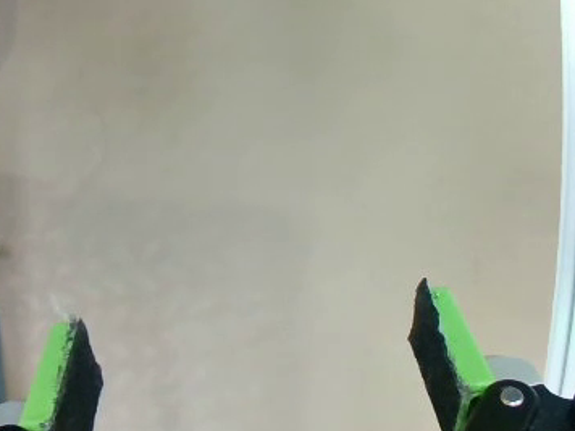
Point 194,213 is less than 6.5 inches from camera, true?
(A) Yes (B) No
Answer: (B)
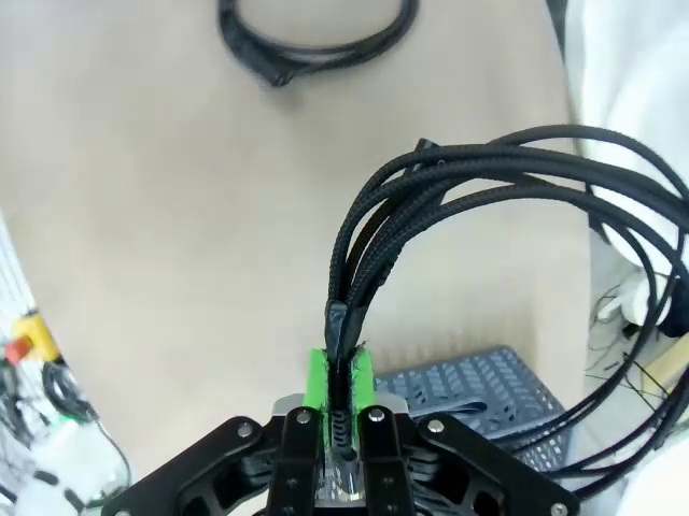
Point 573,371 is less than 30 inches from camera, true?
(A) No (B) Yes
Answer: (B)
